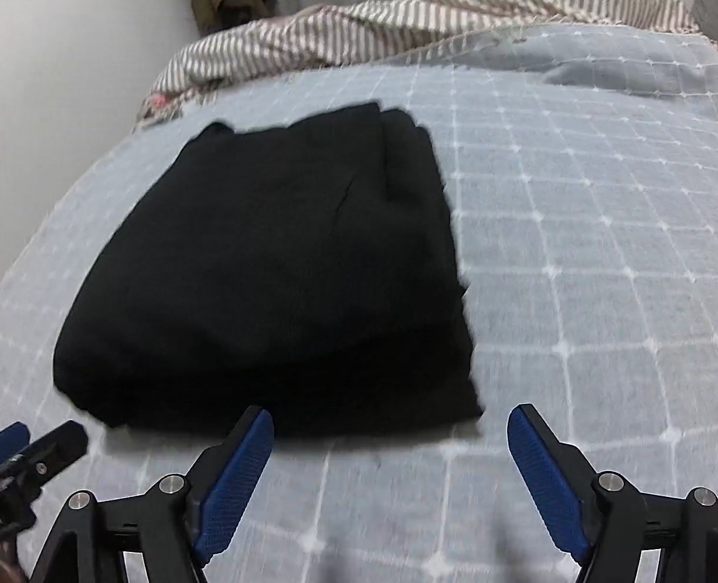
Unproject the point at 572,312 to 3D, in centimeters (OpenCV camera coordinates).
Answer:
(15.7, 1.4, 23.0)

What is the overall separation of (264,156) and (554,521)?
1.016ft

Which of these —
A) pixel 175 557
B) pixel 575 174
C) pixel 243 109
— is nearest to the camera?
pixel 175 557

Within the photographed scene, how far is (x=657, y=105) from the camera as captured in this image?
423 mm

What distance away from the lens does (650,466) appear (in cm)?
14.3

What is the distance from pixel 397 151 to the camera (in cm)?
26.2

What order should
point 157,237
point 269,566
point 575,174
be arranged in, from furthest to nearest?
point 575,174 > point 157,237 > point 269,566

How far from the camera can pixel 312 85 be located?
2.245 ft

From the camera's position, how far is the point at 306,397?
0.210 metres

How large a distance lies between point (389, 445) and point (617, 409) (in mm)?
151

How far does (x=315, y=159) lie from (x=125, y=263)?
159mm

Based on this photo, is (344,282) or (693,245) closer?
(344,282)

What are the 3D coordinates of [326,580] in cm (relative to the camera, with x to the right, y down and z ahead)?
(-2.3, 16.4, 15.4)

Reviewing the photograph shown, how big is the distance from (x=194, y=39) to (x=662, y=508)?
2.592 meters

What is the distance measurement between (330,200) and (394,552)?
202 mm

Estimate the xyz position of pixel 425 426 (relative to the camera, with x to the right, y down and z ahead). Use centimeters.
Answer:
(4.0, 8.3, 20.5)

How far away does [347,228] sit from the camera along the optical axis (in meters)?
0.170

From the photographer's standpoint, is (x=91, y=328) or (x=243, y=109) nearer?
(x=91, y=328)

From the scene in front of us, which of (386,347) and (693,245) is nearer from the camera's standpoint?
(386,347)

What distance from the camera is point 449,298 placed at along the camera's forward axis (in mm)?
163

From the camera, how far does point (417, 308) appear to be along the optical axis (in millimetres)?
165

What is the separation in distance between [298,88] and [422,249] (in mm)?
699

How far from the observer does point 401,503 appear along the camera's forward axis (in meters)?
0.177
